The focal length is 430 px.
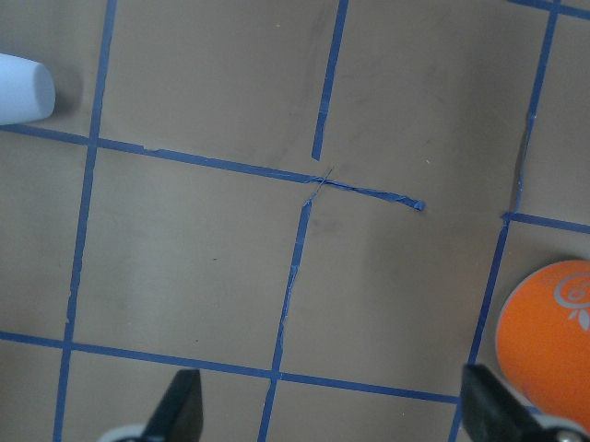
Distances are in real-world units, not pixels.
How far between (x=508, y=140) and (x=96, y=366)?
551mm

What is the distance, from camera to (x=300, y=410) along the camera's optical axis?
1.726ft

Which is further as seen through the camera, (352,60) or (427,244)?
(427,244)

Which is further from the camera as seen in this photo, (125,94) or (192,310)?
(192,310)

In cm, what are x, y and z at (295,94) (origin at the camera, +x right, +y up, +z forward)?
(-0.1, 14.2, 47.5)

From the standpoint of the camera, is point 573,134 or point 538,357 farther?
point 573,134

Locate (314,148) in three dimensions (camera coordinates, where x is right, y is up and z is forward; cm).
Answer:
(2.1, 8.3, 48.4)

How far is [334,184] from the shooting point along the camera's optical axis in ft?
1.612

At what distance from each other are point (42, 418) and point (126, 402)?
4.00 inches

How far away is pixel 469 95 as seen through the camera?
1.597 feet

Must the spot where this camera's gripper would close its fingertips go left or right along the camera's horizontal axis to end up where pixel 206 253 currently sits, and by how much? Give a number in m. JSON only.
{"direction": "left", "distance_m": 0.115}

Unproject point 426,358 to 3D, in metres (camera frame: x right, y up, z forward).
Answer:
(0.160, -0.168, 0.526)

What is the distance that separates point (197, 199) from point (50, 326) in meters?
0.227

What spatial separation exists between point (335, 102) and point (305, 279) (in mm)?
206

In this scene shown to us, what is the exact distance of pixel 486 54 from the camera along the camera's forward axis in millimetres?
482

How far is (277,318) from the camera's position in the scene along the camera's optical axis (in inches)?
20.02

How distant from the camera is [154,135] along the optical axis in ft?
1.550

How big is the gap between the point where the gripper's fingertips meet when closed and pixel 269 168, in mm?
348

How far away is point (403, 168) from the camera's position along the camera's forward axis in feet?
1.619

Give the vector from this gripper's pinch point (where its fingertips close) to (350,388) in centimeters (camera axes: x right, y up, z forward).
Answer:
(5.5, -14.6, 36.6)

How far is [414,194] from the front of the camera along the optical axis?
49.8 cm

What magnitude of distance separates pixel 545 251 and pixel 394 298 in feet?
0.631

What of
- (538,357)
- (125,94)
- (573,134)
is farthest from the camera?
(573,134)

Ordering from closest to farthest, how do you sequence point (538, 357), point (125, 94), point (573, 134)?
point (538, 357), point (125, 94), point (573, 134)

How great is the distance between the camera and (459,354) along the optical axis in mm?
528

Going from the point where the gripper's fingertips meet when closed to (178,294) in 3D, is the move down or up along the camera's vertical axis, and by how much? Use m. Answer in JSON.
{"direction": "down", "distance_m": 0.026}

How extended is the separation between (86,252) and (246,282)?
184 millimetres
